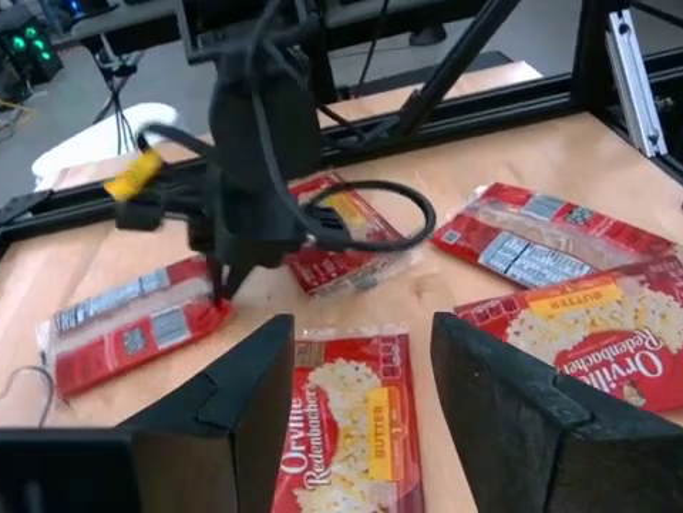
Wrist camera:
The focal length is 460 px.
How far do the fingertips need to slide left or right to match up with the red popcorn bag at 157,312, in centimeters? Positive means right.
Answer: -16.1
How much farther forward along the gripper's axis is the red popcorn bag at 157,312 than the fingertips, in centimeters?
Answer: 27.6
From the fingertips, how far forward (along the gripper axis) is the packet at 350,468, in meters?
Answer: 0.121
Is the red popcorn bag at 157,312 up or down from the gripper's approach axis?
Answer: down
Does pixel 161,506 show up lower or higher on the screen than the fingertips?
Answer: lower
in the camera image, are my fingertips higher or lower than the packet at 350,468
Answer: higher
